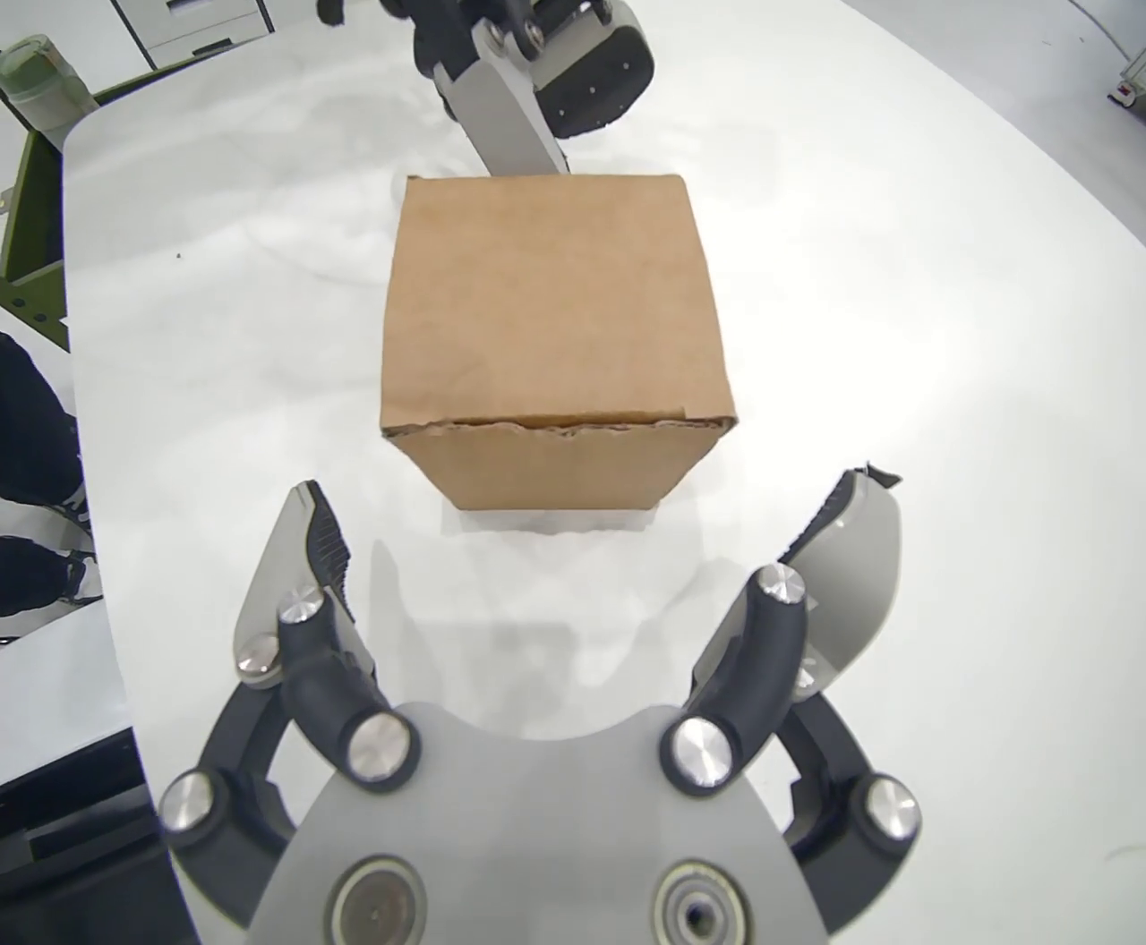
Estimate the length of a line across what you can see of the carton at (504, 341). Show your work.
Real size ≈ 8.0 cm
Opposite edges: (383, 342), (721, 341)
Apparent size = √((721 - 383)² + (342 - 341)²) = 338 px
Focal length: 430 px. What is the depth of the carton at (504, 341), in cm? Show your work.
Depth = focal length × real size / apparent size = 430 × 8.0 / 338 = 10.2 cm
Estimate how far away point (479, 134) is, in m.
0.126
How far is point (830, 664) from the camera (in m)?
0.076
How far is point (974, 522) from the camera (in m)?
0.168
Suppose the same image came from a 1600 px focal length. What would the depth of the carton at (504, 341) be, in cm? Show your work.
Depth = focal length × real size / apparent size = 1600 × 8.0 / 338 = 37.9 cm
